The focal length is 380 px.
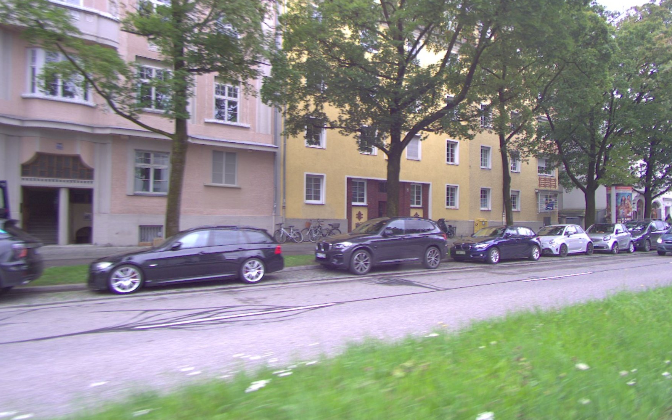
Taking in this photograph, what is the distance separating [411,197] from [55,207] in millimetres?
20685

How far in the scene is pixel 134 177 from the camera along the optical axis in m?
17.0

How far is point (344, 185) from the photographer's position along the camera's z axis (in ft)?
73.3

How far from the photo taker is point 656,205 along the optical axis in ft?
136

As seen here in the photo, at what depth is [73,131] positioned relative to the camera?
1557 centimetres

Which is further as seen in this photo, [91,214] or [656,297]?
[91,214]

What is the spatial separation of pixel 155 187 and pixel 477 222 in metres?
21.4

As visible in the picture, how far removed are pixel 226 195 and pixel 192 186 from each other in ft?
5.70

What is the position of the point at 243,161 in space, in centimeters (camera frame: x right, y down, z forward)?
(-477, -239, 1926)

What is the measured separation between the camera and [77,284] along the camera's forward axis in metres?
9.11

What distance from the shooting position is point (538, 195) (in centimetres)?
3272

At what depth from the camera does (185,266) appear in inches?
342

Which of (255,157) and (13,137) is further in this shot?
(255,157)

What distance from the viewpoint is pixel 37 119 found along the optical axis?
574 inches

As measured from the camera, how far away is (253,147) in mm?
19119

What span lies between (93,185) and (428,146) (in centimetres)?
1971

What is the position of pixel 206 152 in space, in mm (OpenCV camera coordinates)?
(-6305, -2686, 18299)

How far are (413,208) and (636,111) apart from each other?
1277 centimetres

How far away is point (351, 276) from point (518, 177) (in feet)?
84.6

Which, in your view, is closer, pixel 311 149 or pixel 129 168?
pixel 129 168

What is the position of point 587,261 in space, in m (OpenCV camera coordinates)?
(9.39, 1.86, 14.03)

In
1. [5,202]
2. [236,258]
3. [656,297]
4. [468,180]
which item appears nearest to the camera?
[656,297]

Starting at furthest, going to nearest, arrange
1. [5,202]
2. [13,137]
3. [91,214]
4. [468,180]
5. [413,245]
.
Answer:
[468,180], [91,214], [13,137], [5,202], [413,245]
